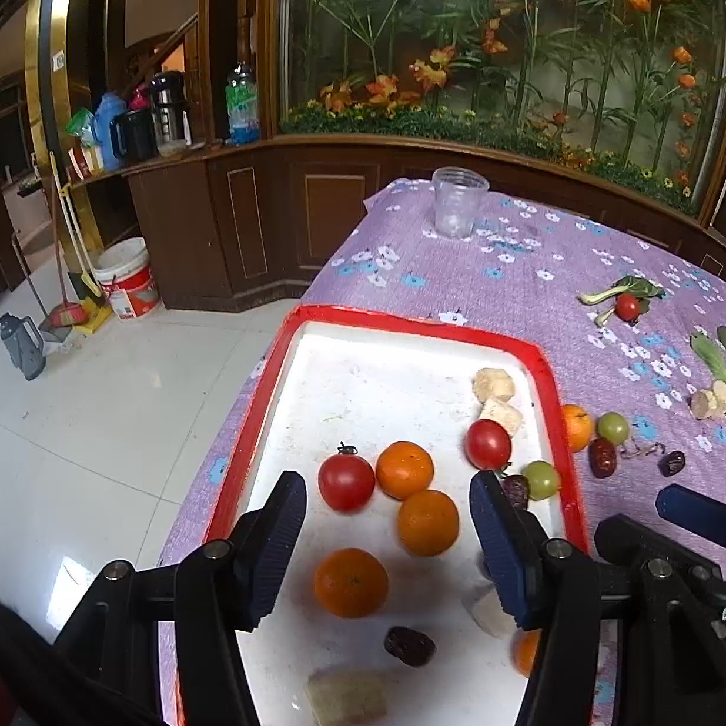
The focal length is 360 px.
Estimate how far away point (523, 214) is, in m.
0.56
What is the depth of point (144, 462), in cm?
101.6
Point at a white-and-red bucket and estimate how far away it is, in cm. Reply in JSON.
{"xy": [122, 271], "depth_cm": 126.8}
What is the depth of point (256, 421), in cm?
21.2
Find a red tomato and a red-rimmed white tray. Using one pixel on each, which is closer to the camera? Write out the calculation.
Red tomato: at (488, 444), depth ~ 21.4 cm
Red-rimmed white tray: at (367, 380), depth ~ 26.9 cm
Comparison: 21.4 < 26.9
Closer to the camera: red tomato
